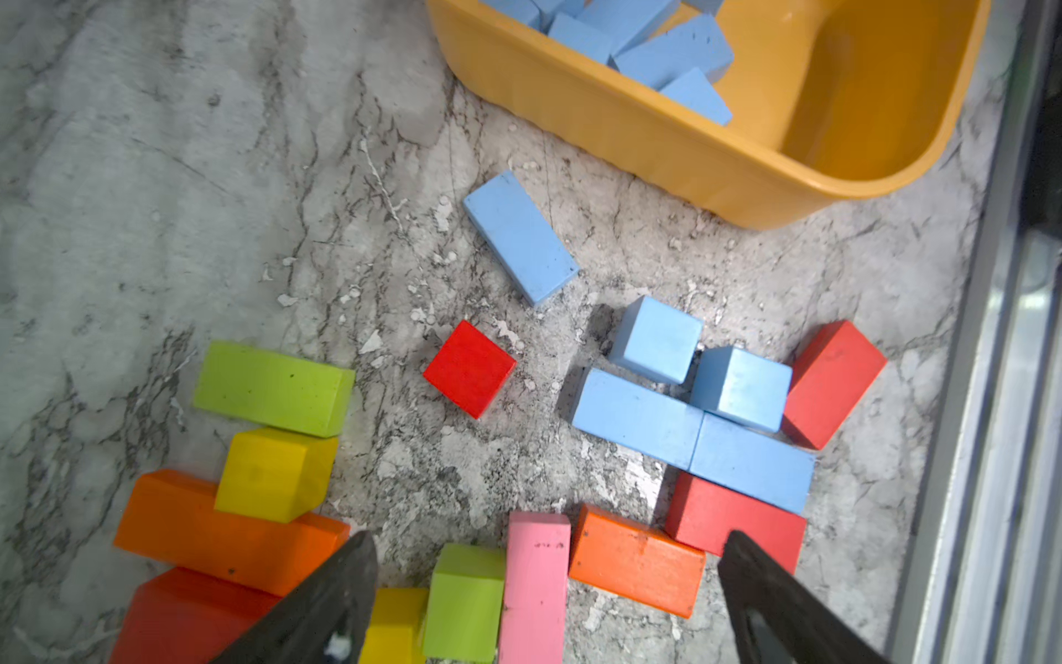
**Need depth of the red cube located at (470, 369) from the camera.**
153 millimeters

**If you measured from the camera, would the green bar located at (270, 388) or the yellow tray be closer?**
The green bar

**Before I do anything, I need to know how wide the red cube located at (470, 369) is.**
29 millimeters

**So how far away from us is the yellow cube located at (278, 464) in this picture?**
144 millimeters

